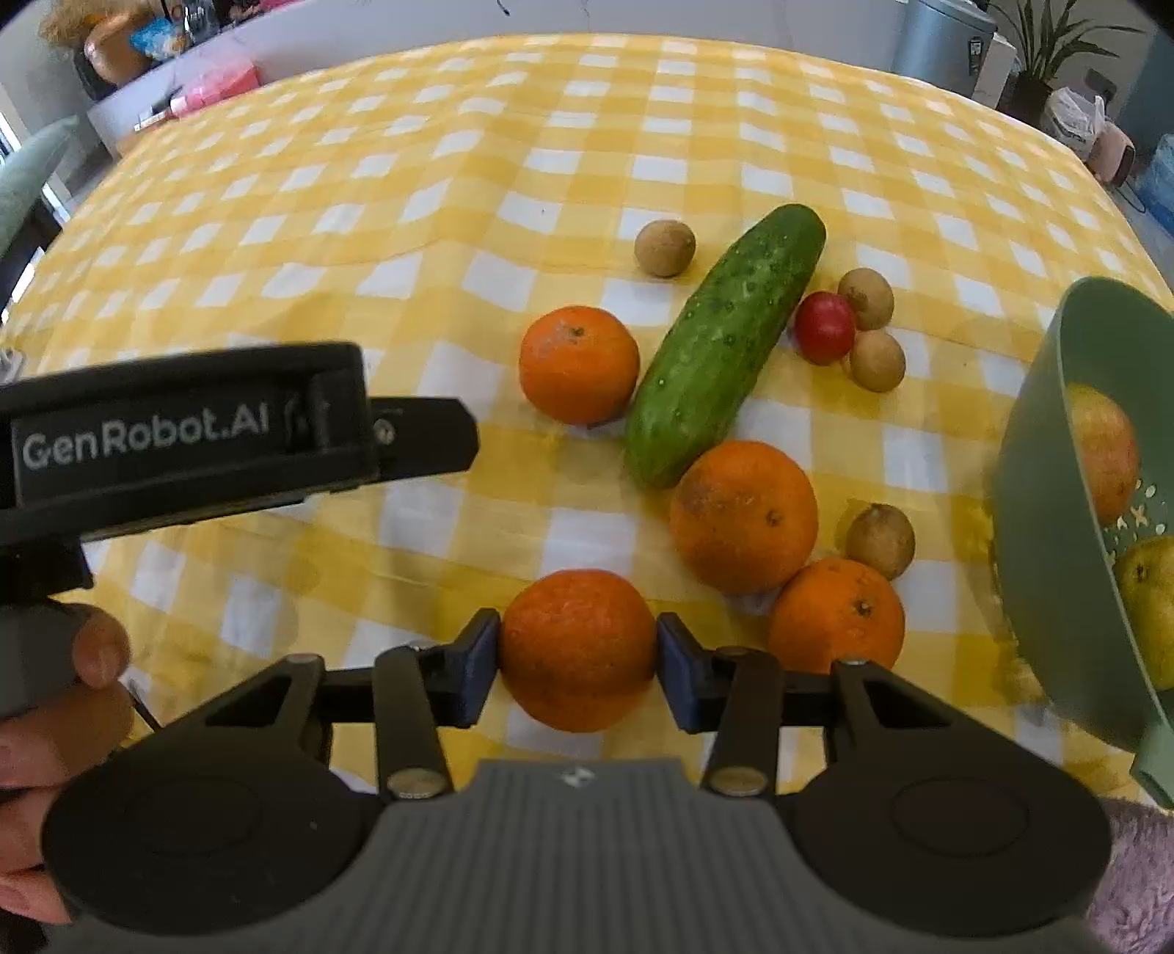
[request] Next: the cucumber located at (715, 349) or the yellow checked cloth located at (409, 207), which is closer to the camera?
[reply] Going with the cucumber.
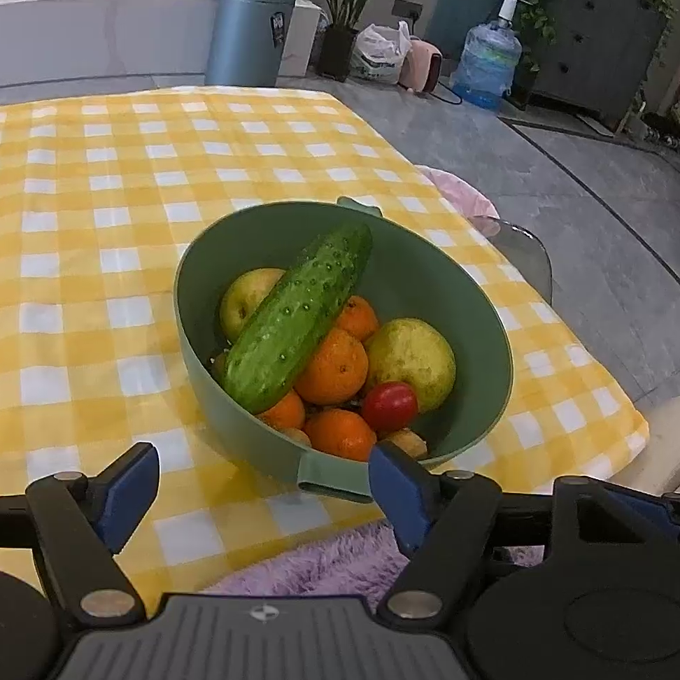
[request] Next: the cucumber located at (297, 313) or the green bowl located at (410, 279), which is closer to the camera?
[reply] Going with the cucumber.
